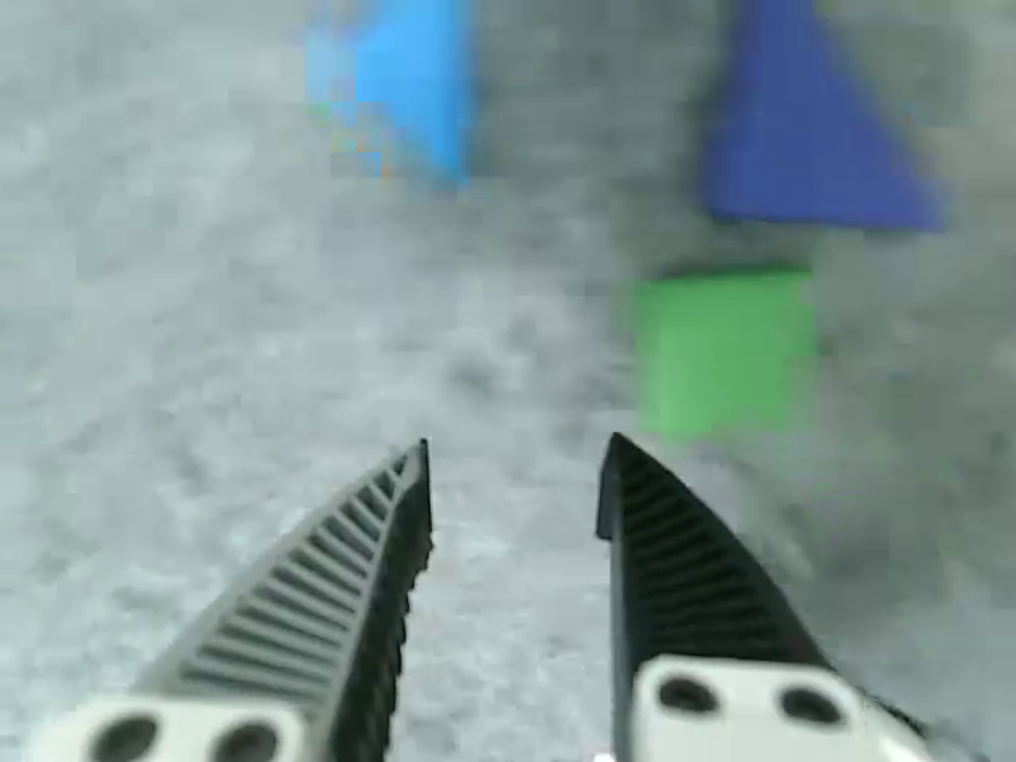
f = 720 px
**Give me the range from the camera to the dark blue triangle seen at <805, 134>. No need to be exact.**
About 14 centimeters from the camera.

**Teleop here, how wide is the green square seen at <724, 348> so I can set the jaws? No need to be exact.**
roughly 4 centimeters

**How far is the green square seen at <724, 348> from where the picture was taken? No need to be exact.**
Maybe 15 centimeters.

